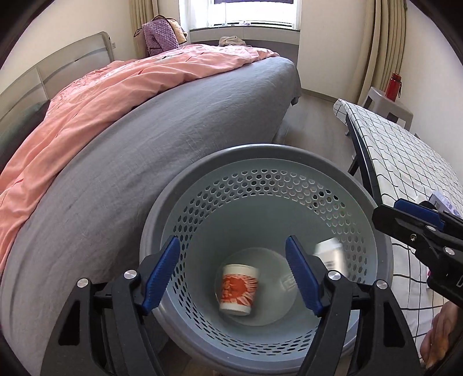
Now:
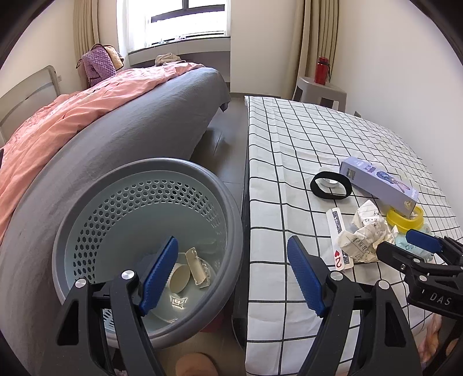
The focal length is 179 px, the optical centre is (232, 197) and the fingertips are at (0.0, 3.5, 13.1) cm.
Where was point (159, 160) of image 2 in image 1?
[288, 148]
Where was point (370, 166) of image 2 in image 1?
[449, 203]
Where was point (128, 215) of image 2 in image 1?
[231, 203]
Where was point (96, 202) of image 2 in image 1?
[204, 182]
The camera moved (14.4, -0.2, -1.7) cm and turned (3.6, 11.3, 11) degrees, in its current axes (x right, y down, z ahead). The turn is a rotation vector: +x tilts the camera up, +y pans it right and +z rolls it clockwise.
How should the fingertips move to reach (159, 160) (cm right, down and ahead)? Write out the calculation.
In image 1: (288, 148)
Lens distortion: too large to triangulate
Depth: about 25.7 cm
Right of the camera: about -11.4 cm
Down from the camera: about -5.7 cm
Offset = (right, down, depth) - fingertips = (-11.4, -5.7, 25.7) - (0.0, 3.5, 13.1) = (-11.4, -9.2, 12.6) cm
Would closing now pinch that exact spot? no
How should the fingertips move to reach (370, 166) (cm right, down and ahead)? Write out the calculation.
In image 1: (449, 203)
Lens distortion: too large to triangulate
Depth: about 23.2 cm
Right of the camera: about 23.4 cm
Down from the camera: about -5.2 cm
Offset = (right, down, depth) - fingertips = (23.4, -5.2, 23.2) - (0.0, 3.5, 13.1) = (23.4, -8.7, 10.1) cm
Would closing now pinch that exact spot? no
